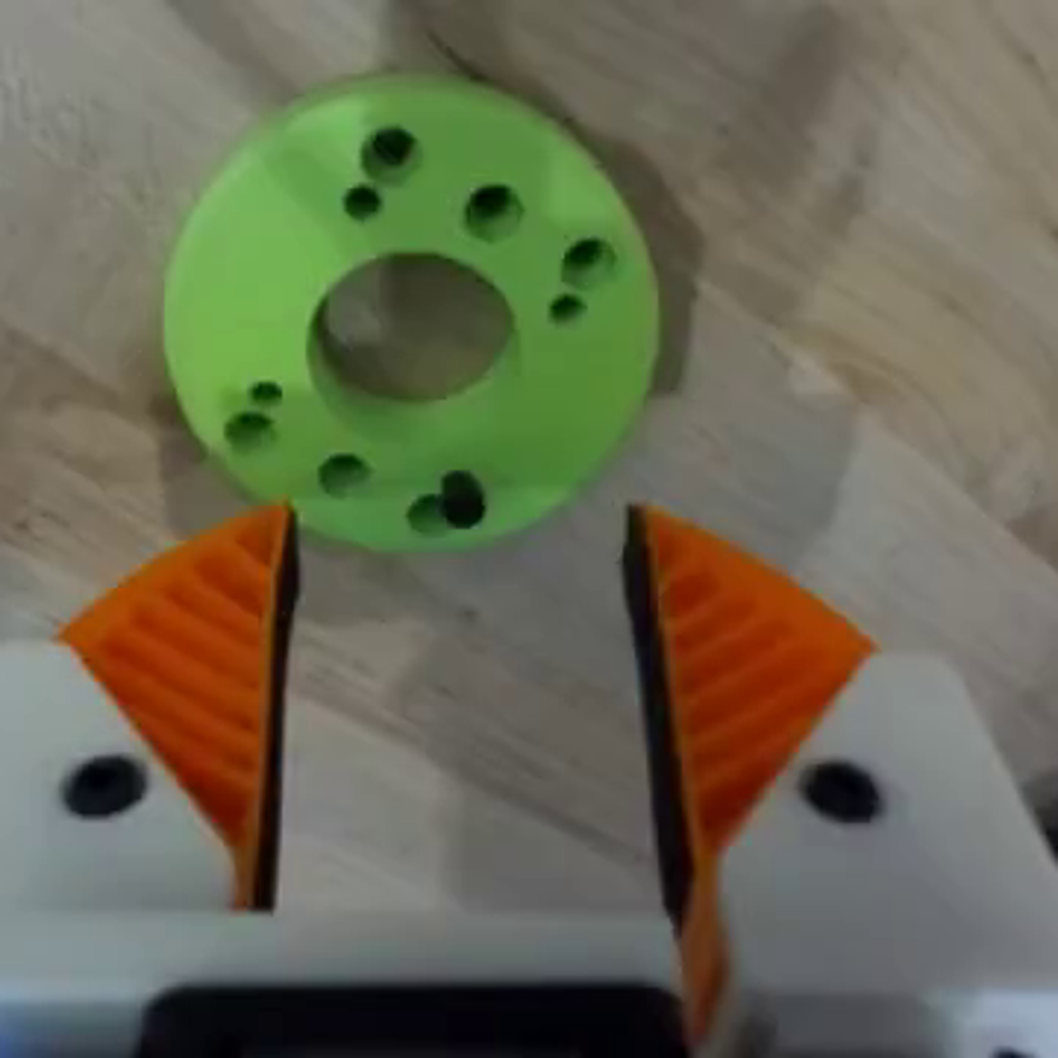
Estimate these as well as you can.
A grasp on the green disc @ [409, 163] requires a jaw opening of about 9 centimetres.
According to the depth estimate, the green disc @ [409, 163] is 18 centimetres from the camera.
